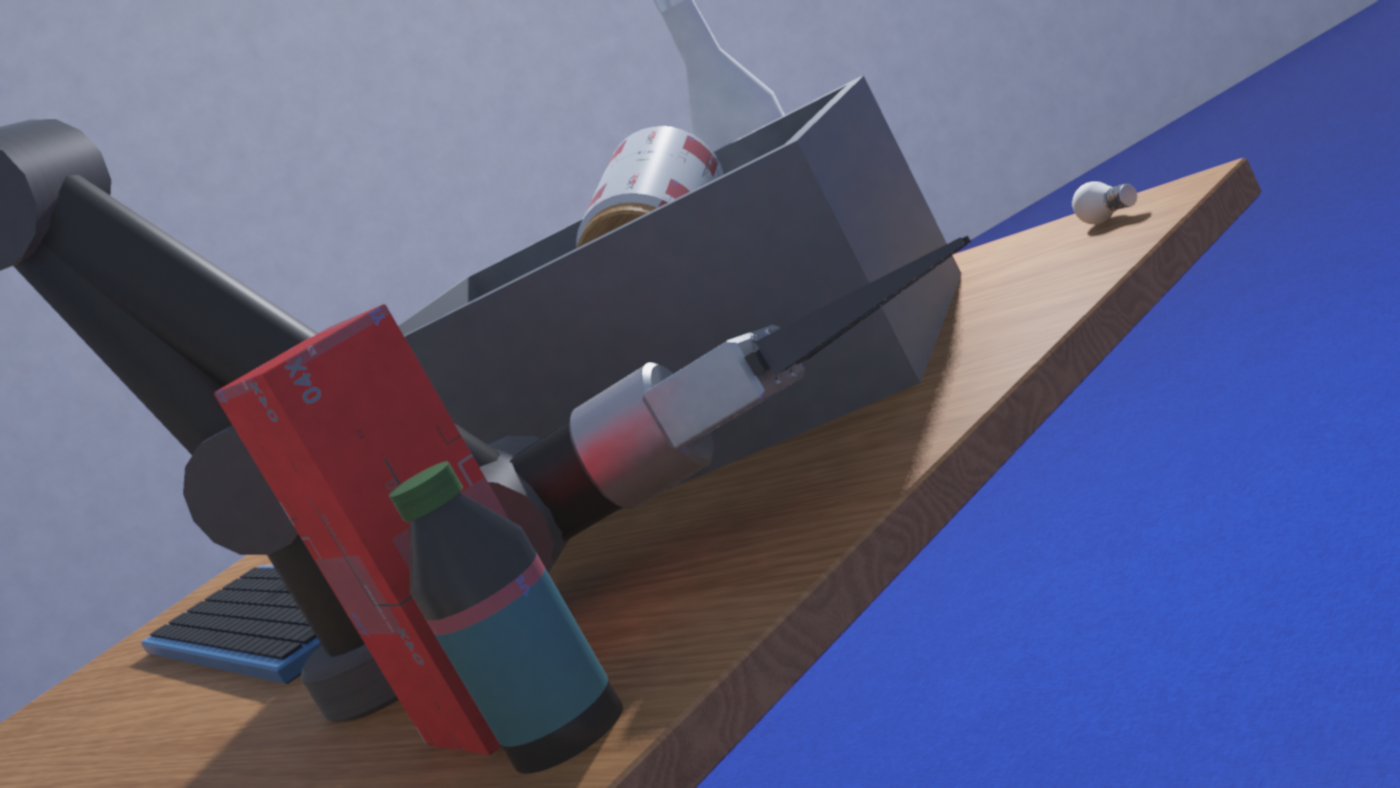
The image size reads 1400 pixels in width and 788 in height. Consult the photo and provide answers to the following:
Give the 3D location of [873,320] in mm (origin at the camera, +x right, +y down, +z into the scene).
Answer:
(108, -46, 998)

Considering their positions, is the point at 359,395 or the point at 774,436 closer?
the point at 359,395

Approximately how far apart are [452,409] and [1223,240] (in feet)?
9.121

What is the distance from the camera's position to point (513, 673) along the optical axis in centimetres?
70.4

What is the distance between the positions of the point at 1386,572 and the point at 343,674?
138.6 cm

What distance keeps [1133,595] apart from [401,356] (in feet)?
5.192

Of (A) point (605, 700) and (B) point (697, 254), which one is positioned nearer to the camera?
(A) point (605, 700)

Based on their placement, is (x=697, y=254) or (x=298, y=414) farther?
(x=697, y=254)

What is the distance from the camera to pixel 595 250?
1.029 metres

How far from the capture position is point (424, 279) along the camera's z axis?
4515 mm

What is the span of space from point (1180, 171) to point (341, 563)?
393.1 cm

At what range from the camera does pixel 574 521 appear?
2.985 ft

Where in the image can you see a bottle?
[503,624]

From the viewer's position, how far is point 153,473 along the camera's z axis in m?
4.369

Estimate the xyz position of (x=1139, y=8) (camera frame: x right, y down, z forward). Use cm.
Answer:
(137.3, -120.4, 501.4)

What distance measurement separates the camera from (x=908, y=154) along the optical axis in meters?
4.855

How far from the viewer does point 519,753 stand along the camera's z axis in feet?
2.357

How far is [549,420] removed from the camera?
1.079m
